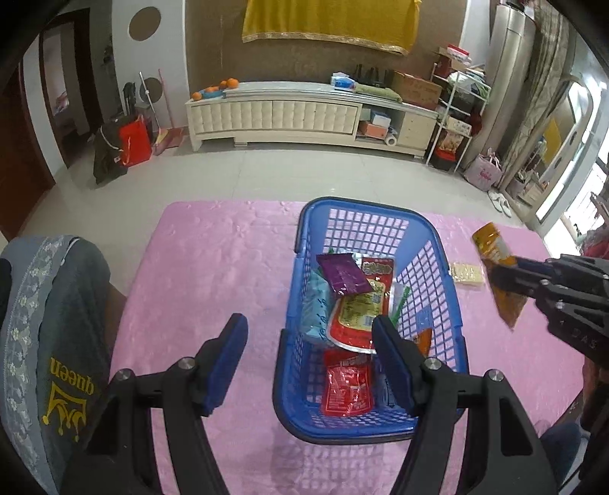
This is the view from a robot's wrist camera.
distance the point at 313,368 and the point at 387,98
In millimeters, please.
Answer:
approximately 1527 mm
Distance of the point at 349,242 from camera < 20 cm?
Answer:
no
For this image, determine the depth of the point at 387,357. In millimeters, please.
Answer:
approximately 88 mm
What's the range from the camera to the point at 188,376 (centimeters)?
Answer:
approximately 6.5 cm
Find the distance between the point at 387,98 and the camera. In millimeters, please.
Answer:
approximately 1174 mm
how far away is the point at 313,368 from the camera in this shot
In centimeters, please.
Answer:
approximately 27.2 cm
